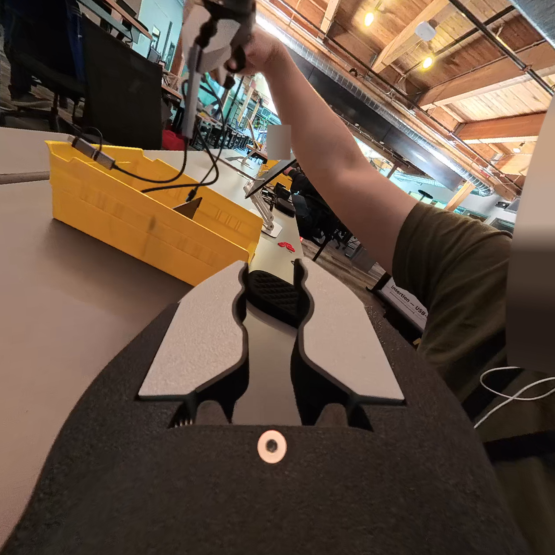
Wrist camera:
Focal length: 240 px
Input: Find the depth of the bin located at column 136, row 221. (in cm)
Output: 32.6
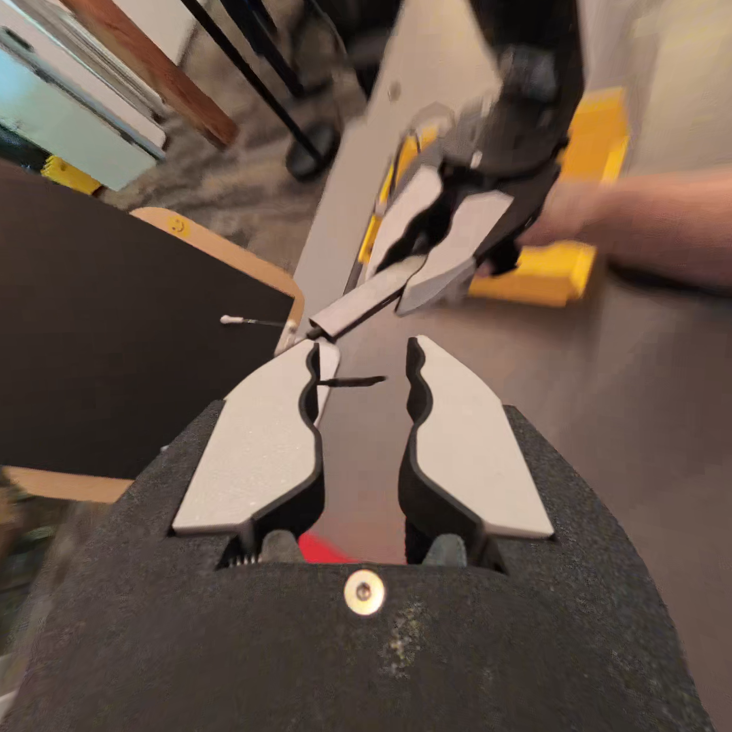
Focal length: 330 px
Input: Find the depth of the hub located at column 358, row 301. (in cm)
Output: 19.6
